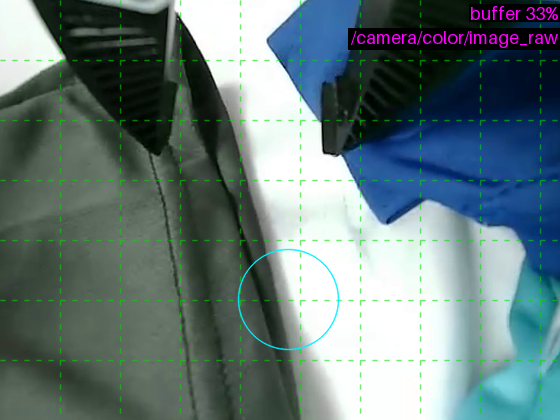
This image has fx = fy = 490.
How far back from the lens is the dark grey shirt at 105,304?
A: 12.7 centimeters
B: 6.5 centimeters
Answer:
A
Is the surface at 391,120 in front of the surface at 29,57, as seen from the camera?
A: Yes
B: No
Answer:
A
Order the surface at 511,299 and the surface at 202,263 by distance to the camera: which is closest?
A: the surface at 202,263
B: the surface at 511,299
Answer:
B
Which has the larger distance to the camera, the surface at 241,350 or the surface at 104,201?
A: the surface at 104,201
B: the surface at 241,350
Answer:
A
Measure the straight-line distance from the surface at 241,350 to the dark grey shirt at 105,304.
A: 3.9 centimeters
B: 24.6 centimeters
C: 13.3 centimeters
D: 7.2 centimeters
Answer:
A
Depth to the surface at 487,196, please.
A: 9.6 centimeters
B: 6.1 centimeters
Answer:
A
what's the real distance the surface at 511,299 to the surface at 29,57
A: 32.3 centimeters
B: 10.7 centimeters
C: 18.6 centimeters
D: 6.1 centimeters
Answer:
C
